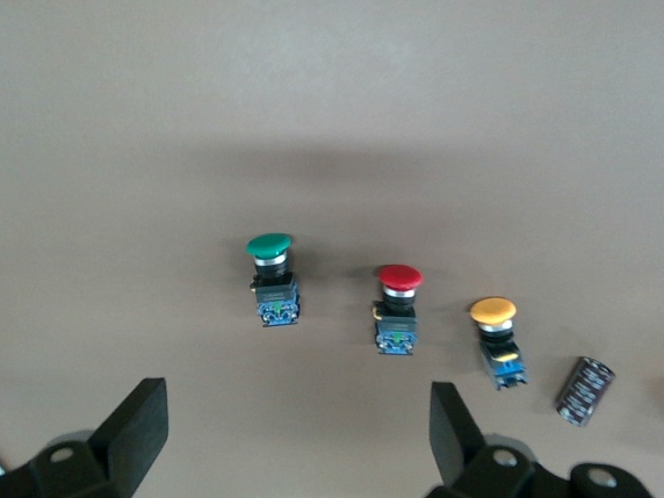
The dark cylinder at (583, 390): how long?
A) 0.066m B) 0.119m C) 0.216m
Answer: A)
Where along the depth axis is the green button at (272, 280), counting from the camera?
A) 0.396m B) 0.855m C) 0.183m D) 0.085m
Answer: A)
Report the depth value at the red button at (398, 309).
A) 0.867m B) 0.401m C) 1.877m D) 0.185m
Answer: B)
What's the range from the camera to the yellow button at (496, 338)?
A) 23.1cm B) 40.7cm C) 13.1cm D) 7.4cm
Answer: B)
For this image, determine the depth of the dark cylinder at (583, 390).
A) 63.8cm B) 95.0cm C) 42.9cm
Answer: C)
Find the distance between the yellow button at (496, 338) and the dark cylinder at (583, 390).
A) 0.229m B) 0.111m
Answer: B)
